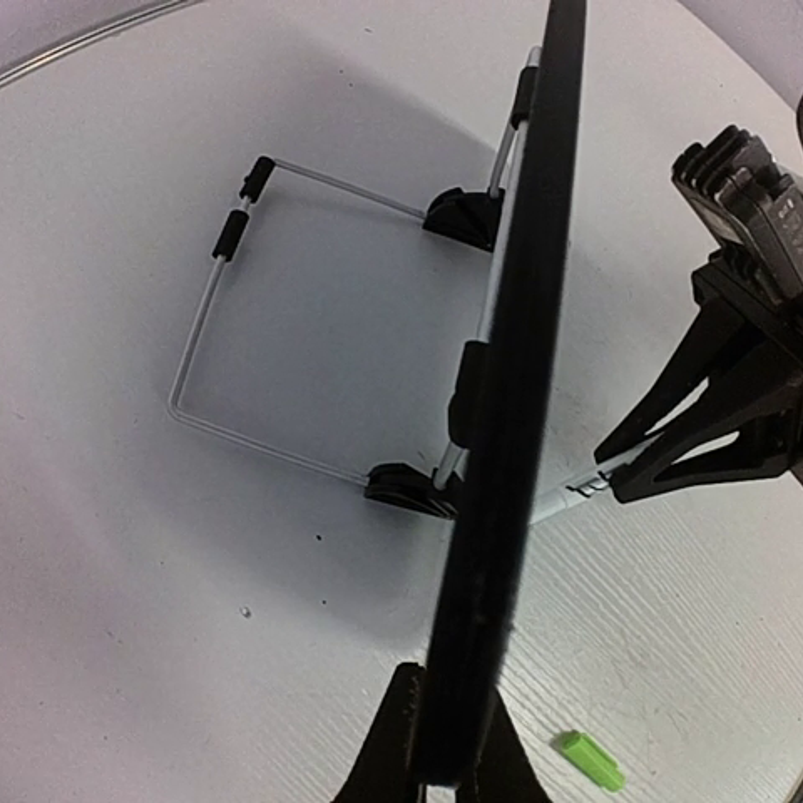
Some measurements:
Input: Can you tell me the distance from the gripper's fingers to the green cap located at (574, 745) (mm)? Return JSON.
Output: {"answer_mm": 198}
